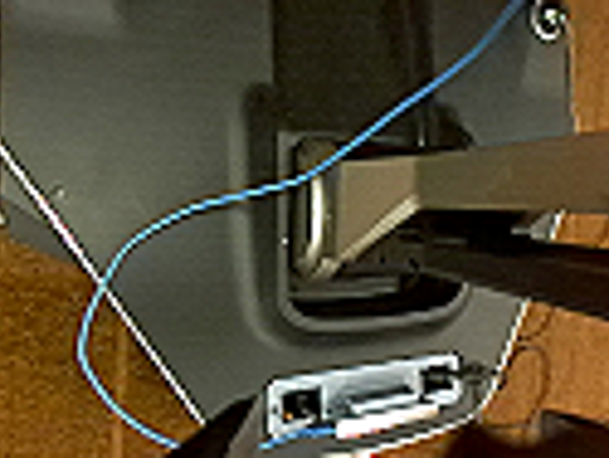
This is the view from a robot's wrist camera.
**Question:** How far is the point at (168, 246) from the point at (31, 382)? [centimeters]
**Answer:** approx. 42.2 cm

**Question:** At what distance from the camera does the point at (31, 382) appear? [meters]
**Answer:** approx. 0.654 m

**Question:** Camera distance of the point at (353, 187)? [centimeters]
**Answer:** approx. 32.4 cm

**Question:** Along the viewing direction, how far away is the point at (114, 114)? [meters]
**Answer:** approx. 0.389 m

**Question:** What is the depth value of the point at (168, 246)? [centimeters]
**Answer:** approx. 40.2 cm

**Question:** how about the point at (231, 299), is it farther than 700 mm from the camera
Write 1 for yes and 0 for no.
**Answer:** 0

